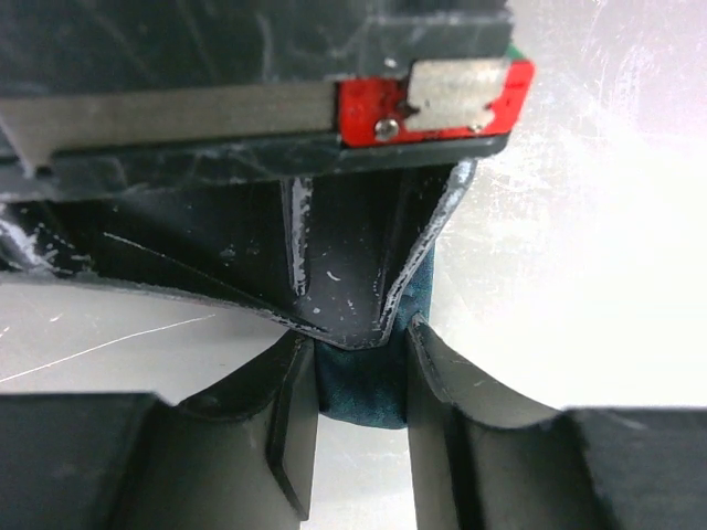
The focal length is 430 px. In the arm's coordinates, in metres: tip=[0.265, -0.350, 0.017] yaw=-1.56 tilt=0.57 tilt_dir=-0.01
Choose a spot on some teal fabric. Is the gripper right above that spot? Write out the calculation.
Teal fabric: pixel (361, 385)
Going straight down, the gripper lands at: (361, 321)
Error right in the image ~ 0.000 m
Error up in the image ~ -0.015 m
Image right, in the arm's axes = (cos(yaw), sin(yaw)) = (cos(-1.56), sin(-1.56)) = (0.011, -1.000)
Image up, in the arm's axes = (-sin(yaw), cos(yaw)) = (1.000, 0.011)
Move = error right * image right + error up * image up = 0.000 * (0.011, -1.000) + (-0.015) * (1.000, 0.011) = (-0.015, 0.000) m
Goal = tip + move = (0.265, -0.350) + (-0.015, 0.000) = (0.250, -0.350) m
Distance to move = sqrt((-0.015)**2 + 0.000**2) = 0.015 m
Lined up (within 0.02 m)? 0.015 < 0.02, so yes
